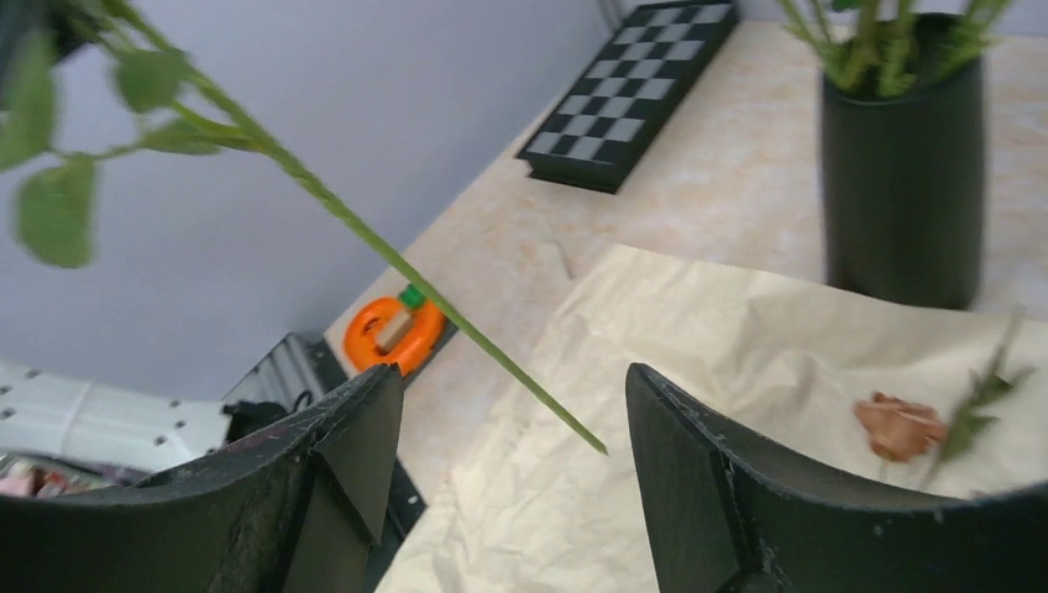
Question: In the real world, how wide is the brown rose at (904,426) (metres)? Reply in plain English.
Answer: For the brown rose at (904,426), the width is 0.041 m.

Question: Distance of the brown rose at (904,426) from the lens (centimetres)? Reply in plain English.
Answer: Measured from the camera, the brown rose at (904,426) is 33.0 cm away.

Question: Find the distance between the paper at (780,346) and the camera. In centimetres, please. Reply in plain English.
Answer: The camera is separated from the paper at (780,346) by 41.4 cm.

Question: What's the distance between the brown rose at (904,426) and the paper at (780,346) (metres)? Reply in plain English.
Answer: Taking depth into account, the brown rose at (904,426) and the paper at (780,346) are 0.102 m apart.

